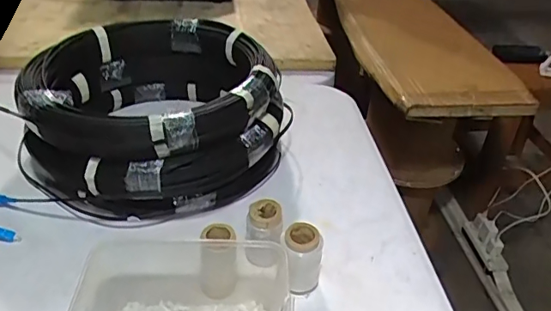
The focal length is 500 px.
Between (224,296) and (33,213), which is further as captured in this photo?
(33,213)

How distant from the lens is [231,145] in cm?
54.3

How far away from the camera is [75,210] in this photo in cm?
56.1

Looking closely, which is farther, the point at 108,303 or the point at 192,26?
the point at 192,26

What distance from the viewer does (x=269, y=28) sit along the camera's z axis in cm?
100.2

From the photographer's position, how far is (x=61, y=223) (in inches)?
21.66

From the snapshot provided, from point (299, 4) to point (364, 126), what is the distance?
47.9 cm

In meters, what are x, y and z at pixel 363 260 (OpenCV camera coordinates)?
(0.093, 0.112, 0.532)

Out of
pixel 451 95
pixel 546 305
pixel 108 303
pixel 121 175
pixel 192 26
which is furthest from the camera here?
pixel 546 305

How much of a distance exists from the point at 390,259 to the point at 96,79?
1.522 feet

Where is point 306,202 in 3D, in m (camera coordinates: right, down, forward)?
(0.037, 0.056, 0.595)

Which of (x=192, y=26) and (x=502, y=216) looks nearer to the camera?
(x=192, y=26)

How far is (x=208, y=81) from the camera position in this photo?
2.445ft

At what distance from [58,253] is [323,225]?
28.4 centimetres

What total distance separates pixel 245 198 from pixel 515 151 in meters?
1.636

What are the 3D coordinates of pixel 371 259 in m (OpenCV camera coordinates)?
(0.102, 0.111, 0.535)

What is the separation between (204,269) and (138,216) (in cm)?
11.3

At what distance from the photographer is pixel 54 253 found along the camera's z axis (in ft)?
1.700

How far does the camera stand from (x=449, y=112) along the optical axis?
104.8 centimetres

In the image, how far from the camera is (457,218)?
1.596 metres

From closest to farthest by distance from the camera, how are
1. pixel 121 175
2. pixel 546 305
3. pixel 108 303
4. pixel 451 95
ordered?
pixel 108 303 < pixel 121 175 < pixel 451 95 < pixel 546 305

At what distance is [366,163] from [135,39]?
0.371m

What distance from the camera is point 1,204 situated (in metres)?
0.564
